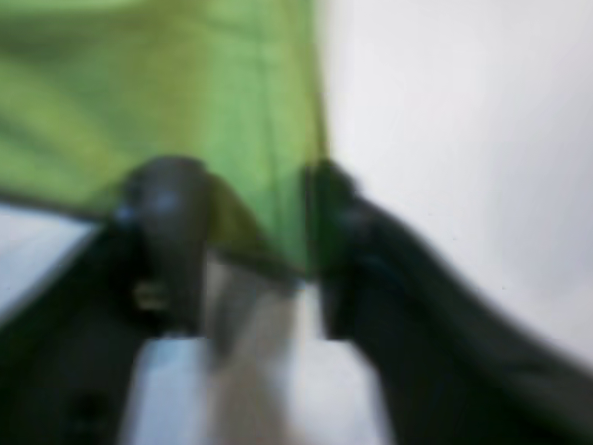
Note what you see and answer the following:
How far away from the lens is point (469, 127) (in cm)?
13.2

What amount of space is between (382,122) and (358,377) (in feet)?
0.239

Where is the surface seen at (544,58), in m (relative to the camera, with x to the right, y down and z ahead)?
(0.077, -0.051, 0.139)

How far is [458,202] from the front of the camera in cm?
13.2

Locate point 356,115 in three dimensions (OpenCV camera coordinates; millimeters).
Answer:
(16, -30, 121)

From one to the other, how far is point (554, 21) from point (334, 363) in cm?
12.6

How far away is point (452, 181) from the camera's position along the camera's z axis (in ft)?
0.429

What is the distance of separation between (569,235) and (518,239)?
0.020 metres

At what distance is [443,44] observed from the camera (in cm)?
12.8

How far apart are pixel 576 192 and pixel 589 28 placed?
5.3 cm

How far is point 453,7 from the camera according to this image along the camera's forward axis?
0.129 meters

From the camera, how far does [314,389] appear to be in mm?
118

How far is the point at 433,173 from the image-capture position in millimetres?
129

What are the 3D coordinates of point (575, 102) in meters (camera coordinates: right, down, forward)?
(0.089, -0.038, 0.144)

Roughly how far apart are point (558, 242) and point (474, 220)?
0.106 feet

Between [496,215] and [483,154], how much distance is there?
19 mm

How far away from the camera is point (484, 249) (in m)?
0.135

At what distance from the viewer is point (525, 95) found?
0.452 feet
